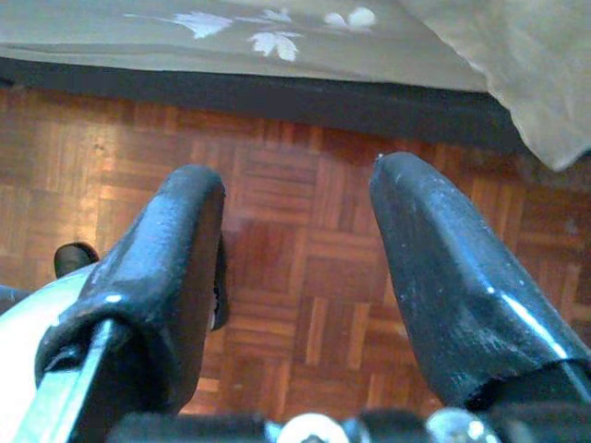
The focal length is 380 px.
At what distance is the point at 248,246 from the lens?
0.681 metres

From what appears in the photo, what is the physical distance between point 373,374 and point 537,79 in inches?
23.76

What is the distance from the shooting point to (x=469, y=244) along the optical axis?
60 mm

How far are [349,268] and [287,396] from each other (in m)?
0.279

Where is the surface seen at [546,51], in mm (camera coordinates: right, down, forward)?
(158, -103, 227)

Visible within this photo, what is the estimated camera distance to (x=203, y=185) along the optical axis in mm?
80

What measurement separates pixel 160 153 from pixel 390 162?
0.633 metres

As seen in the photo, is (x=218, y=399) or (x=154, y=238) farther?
(x=218, y=399)

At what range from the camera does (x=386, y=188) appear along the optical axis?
0.088 m

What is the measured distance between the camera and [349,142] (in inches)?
26.07

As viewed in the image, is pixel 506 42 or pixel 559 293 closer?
pixel 506 42

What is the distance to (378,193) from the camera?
9.3 centimetres

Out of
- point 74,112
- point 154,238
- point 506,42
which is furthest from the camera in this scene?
point 74,112

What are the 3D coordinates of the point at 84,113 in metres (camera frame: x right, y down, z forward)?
(-0.370, -0.181, 0.649)

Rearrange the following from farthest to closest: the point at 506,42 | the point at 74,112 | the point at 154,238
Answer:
the point at 74,112
the point at 506,42
the point at 154,238

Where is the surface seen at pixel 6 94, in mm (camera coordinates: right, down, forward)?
(-504, -214, 645)

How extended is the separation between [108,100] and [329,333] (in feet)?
1.907

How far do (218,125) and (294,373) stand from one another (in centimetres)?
48.5

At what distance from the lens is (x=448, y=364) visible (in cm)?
6.3

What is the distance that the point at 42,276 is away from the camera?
678mm

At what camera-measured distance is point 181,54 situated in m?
0.383

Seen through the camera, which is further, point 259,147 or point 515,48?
point 259,147

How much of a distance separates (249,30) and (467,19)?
0.186 m
